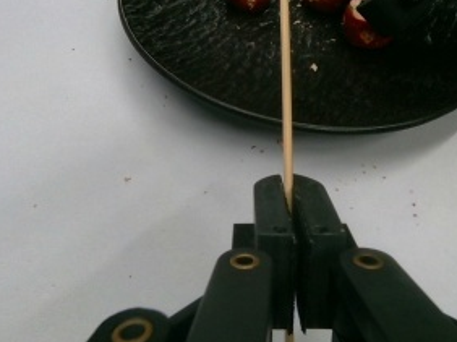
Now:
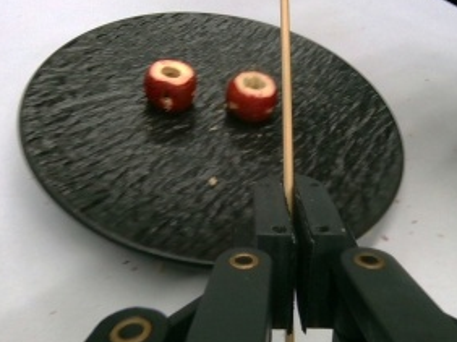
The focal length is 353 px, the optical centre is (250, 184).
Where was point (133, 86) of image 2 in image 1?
out of view
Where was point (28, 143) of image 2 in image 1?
[141, 46]
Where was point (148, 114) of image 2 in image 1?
[231, 15]
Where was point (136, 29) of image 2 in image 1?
out of view
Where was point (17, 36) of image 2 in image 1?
out of view
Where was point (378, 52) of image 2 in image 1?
out of view
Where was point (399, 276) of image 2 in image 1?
on the gripper
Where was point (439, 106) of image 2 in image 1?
out of view
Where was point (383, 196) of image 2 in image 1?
out of view
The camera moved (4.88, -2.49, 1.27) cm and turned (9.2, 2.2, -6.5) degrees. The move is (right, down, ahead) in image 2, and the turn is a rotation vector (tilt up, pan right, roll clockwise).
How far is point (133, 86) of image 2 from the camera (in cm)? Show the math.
Same point in image 1: out of view, so can't triangulate
Depth: about 21.2 cm
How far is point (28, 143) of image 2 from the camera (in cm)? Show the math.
Same point in image 1: (141, 46)
Lens distortion: small
Without the rotation = (141, 46) rotated by (-9.2, -2.2, 6.5) degrees = (145, 95)
Shift in x = 145 - 28 = 117 px
Pixels from centre = 145 - 250 = -105 px
Depth = (focal length * move right - pixels from centre * move ahead) / shift = (353 * 4.88 - (-105) * 1.27) / 117 = (1722.64 - (-133.35)) / 117 = 1855.99 / 117 = 15.9 cm
